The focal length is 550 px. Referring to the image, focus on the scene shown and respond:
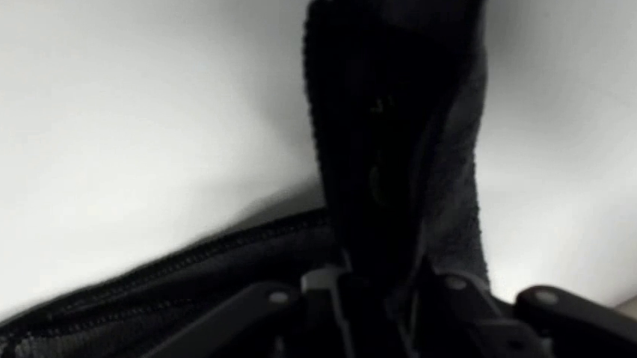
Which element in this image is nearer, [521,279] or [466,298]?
[466,298]

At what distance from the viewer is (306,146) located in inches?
7.58

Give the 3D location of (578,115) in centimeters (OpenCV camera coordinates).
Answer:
(8.9, -2.2, 20.0)

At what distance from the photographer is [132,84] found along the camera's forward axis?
0.598ft

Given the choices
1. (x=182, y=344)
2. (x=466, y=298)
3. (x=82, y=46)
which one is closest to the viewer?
(x=182, y=344)

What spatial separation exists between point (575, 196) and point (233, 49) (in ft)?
0.434

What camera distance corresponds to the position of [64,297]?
0.196 meters

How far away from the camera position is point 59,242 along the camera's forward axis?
0.191m

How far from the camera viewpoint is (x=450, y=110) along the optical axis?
160 mm

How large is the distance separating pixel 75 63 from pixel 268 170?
0.074m

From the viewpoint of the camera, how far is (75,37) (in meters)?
0.177

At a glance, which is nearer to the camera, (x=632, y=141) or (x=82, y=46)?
(x=82, y=46)

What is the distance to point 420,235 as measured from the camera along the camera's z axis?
155 mm

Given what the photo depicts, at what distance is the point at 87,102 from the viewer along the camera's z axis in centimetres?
18.2

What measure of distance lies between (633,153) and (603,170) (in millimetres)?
11

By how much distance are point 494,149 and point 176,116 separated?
0.112 m

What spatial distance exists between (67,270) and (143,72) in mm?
78

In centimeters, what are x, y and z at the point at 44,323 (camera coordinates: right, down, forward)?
(-10.1, 5.3, 19.3)

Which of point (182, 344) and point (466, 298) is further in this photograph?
point (466, 298)

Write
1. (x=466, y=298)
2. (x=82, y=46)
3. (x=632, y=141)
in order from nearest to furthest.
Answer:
(x=466, y=298) < (x=82, y=46) < (x=632, y=141)

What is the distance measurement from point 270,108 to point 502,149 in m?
0.083

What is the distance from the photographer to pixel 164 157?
0.619 feet

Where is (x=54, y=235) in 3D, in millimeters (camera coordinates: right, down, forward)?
(-96, 20, 191)
